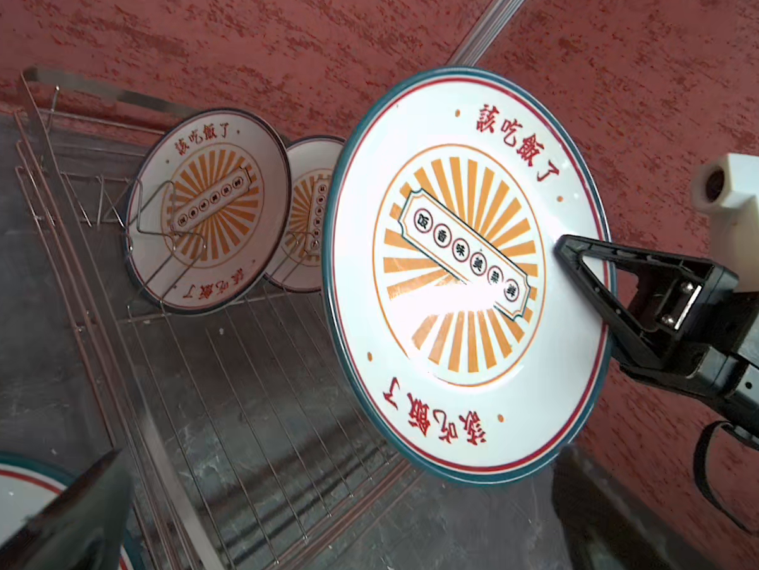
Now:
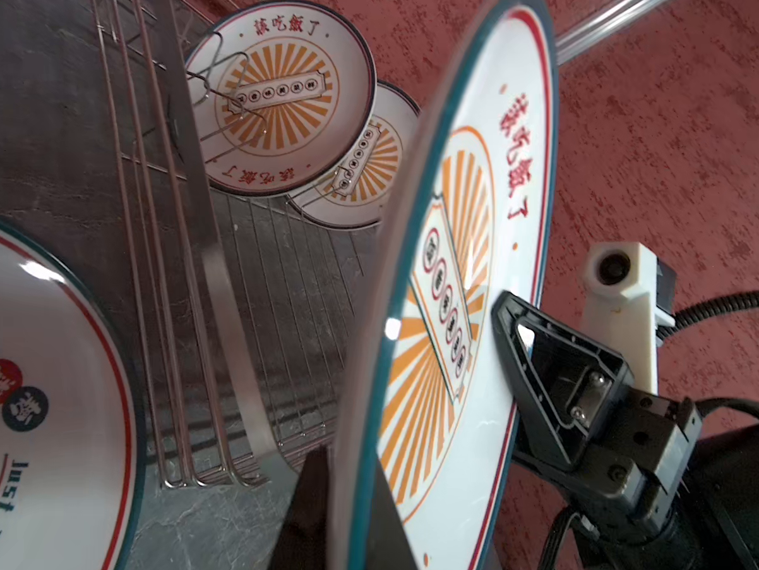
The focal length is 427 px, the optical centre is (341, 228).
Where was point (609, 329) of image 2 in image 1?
moved
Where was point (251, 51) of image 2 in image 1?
[179, 173]
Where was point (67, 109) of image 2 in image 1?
[27, 303]
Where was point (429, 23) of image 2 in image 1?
[357, 52]
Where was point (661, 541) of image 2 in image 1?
moved
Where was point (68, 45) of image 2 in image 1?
[17, 242]
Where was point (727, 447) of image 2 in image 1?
moved
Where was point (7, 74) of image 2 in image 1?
out of view
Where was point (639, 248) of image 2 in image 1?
moved
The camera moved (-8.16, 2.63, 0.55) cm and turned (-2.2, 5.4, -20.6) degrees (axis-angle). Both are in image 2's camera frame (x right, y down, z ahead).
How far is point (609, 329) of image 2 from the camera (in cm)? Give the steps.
Same point in image 1: it moved, so can't triangulate
Depth: about 25.8 cm
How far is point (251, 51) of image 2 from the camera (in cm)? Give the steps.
Same point in image 1: (179, 173)
Lens distortion: small, but non-square pixels can throw off triangulation
Depth: about 38.7 cm
